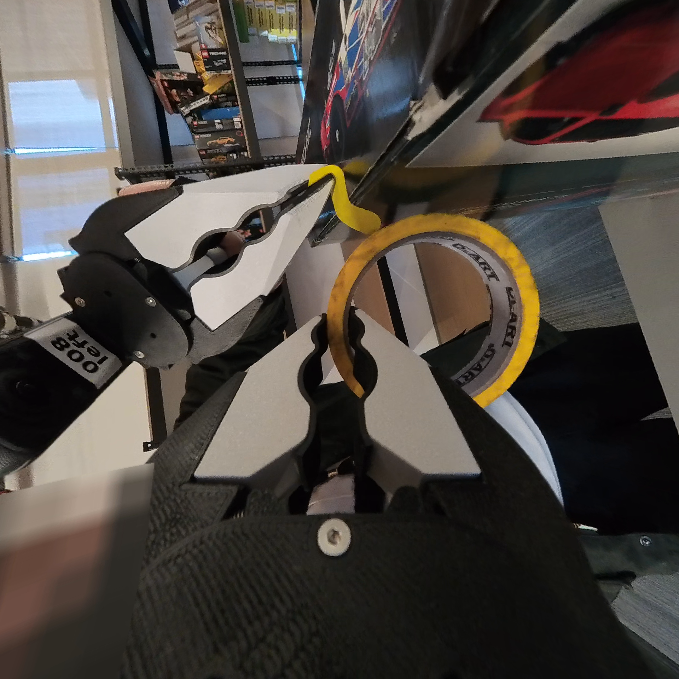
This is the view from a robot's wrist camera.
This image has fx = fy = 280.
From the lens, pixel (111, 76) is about 56.5 inches away.
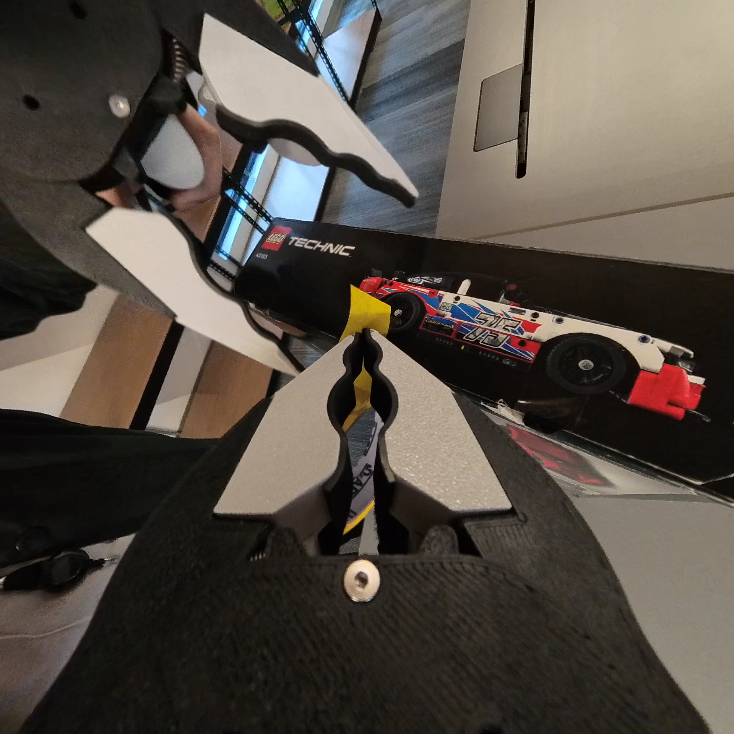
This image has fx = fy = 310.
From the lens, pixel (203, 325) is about 5.3 inches away.
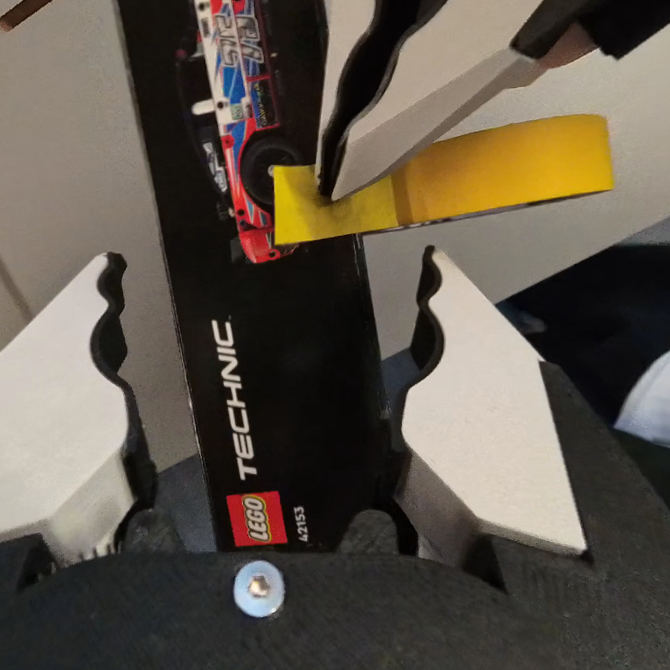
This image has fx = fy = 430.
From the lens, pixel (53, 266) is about 19.9 inches away.
